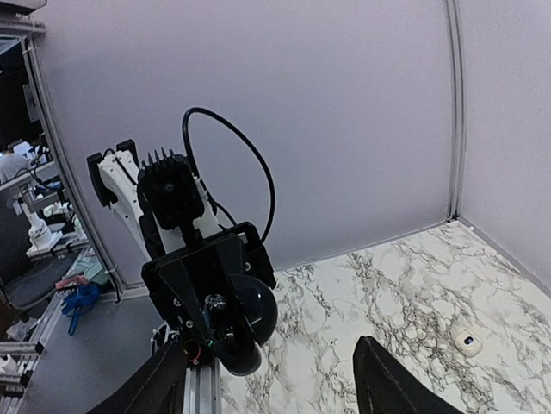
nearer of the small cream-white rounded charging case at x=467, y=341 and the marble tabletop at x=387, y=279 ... The small cream-white rounded charging case
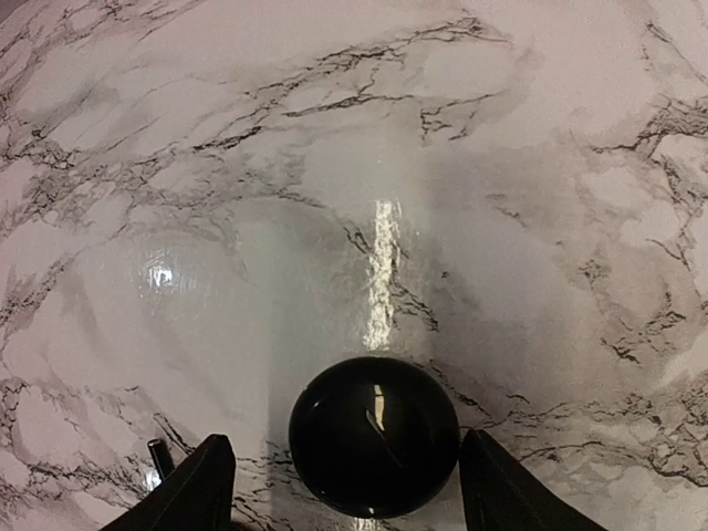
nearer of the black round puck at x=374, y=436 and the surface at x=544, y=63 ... The black round puck at x=374, y=436
